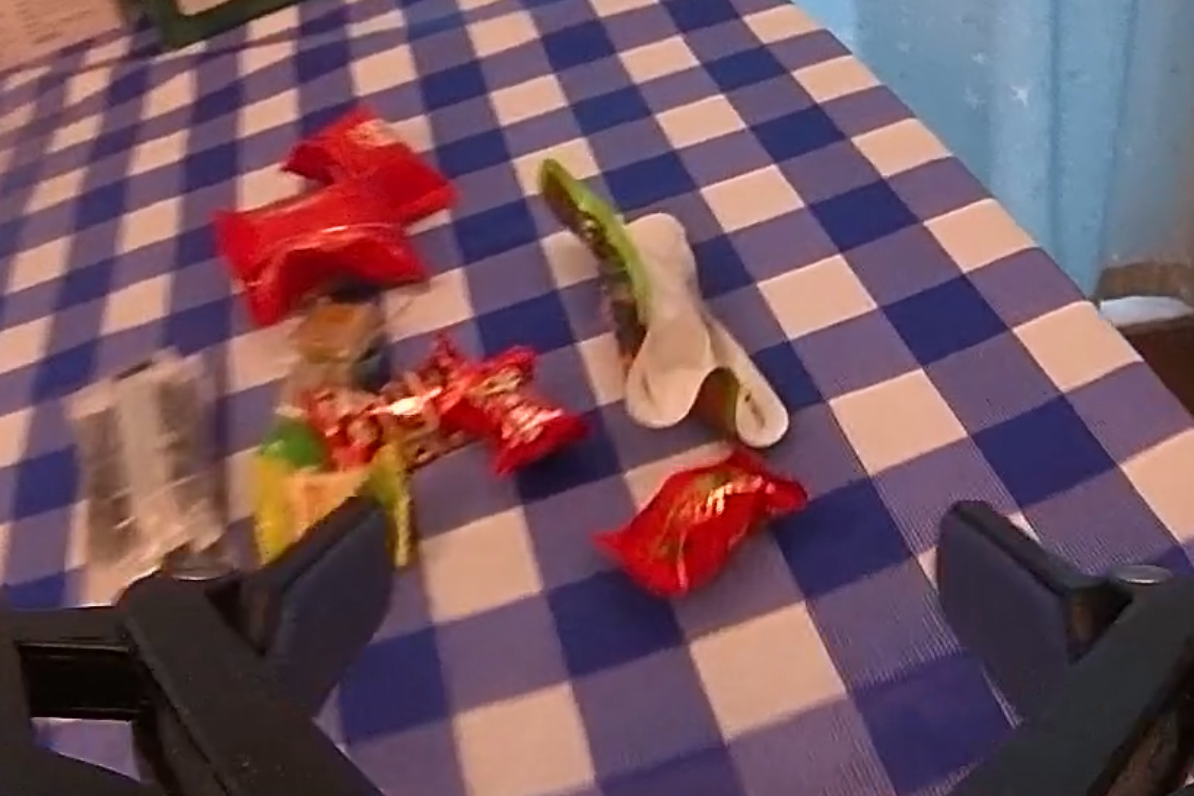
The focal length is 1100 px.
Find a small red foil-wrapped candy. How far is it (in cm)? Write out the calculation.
Location: (702, 513)
Edge pixels: (631, 574), (766, 467)
Apparent size = sqrt((766 - 631)**2 + (574 - 467)**2) = 172 px
Physical size ~ 4.0 cm
Depth = focal length * physical size / apparent size = 1100 * 4.0 / 172 = 25.6 cm
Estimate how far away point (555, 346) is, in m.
0.325
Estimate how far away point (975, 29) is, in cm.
94.1
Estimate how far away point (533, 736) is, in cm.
22.4
